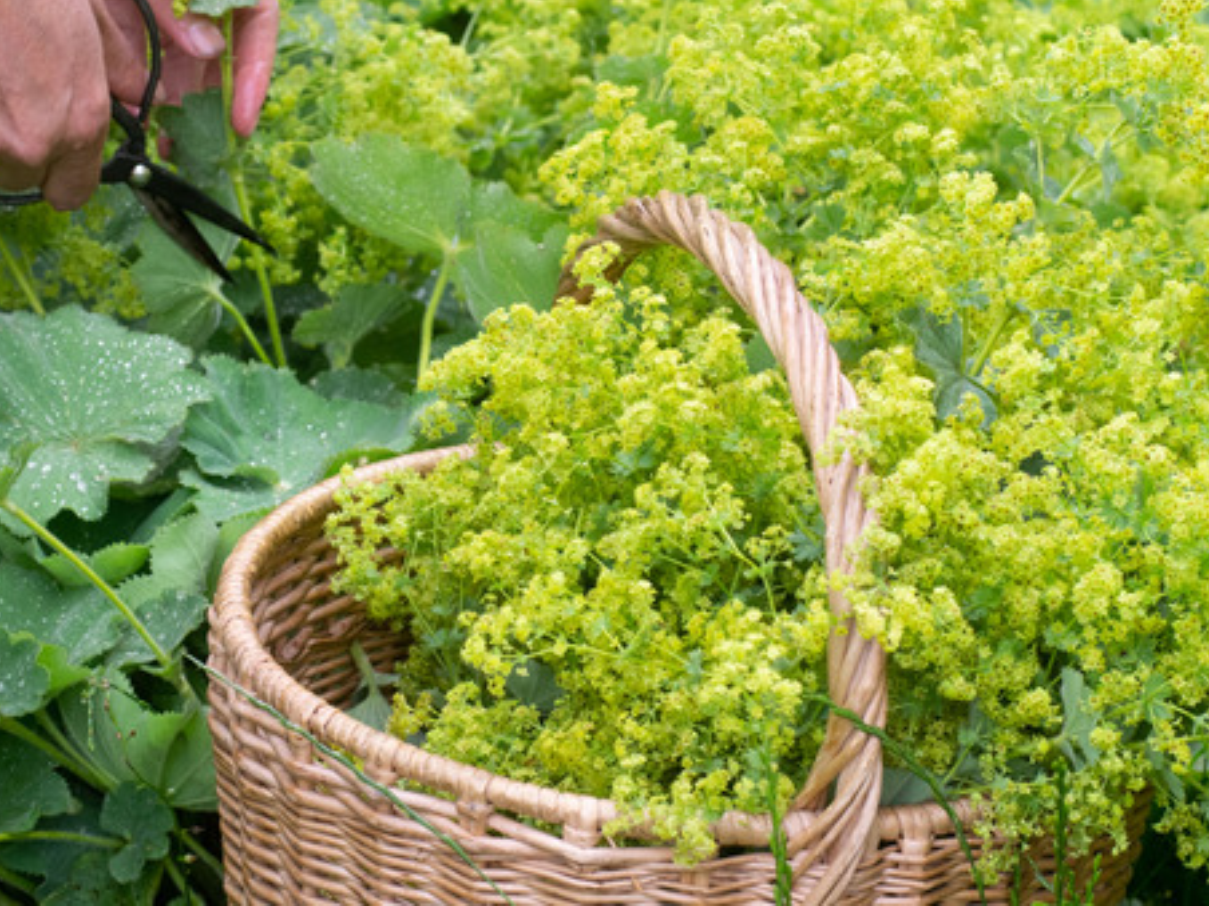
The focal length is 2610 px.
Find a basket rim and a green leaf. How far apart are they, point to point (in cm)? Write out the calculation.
Basket rim: at (453, 771), depth ~ 74.8 cm
Green leaf: at (54, 402), depth ~ 99.0 cm
Offset across the image ~ 16.8 cm
Depth offset = 99.0 - 74.8 = 24.2 cm
Distance = sqrt(offset across the image**2 + depth offset**2) = sqrt(16.8**2 + 24.2**2) = 29.5 cm
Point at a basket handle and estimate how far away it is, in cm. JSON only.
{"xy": [833, 482], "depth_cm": 74.3}
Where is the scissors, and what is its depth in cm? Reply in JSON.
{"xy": [137, 159], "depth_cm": 98.5}
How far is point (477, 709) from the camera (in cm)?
79.1
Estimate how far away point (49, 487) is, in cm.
94.5
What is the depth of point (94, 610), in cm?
93.1
